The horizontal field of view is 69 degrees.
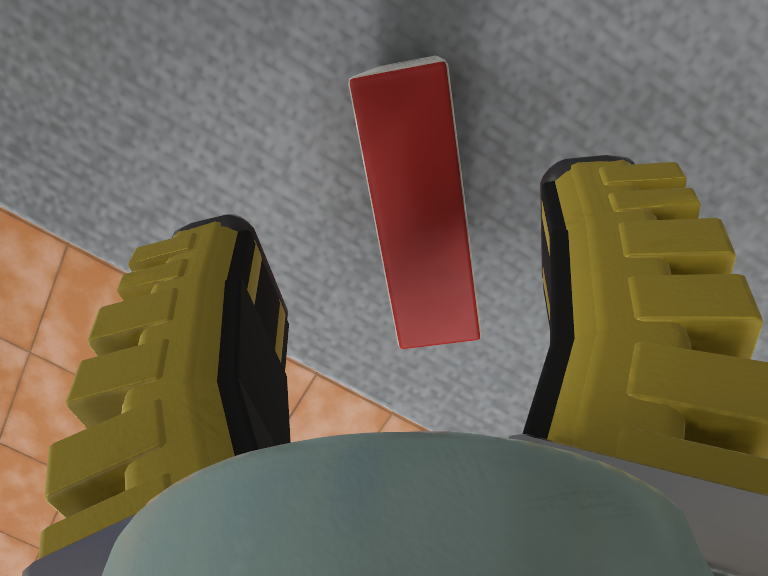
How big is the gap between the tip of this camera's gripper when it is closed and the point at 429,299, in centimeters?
3.6

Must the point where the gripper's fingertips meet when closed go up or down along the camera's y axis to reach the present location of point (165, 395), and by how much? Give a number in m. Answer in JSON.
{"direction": "down", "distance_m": 0.018}

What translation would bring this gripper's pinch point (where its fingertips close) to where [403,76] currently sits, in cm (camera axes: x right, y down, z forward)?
(0.1, -4.7, 1.2)

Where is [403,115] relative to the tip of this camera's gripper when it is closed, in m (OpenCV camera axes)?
(0.001, -0.039, 0.016)

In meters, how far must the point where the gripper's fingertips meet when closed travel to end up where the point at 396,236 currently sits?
0.030

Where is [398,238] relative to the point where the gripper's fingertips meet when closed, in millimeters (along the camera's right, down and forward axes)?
(0, -10, 28)

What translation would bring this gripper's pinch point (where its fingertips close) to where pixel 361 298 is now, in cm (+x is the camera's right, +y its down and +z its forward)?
(-1.4, 0.8, 13.5)

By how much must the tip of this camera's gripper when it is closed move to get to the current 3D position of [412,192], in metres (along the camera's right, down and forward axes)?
(0.003, -0.021, 0.023)

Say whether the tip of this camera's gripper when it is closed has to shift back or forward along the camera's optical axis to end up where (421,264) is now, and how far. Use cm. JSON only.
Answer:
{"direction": "forward", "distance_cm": 3.1}

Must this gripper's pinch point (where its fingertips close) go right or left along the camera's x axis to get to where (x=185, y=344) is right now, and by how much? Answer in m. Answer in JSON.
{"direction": "left", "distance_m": 0.035}

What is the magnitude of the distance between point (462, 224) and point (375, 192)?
0.078 feet

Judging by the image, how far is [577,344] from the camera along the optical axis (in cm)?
7.5

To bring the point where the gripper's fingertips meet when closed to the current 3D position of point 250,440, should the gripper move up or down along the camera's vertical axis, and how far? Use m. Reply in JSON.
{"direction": "down", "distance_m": 0.023}

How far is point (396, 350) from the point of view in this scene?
263 mm

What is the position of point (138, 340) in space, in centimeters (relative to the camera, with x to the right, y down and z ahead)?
(-4.2, 0.9, 9.4)

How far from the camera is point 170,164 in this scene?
0.771 ft

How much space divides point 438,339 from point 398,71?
72 millimetres

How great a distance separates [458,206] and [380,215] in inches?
0.79

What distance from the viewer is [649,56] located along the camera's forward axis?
0.676 feet

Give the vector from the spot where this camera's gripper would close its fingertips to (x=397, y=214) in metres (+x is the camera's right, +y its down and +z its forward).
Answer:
(0.000, -0.016, 0.026)
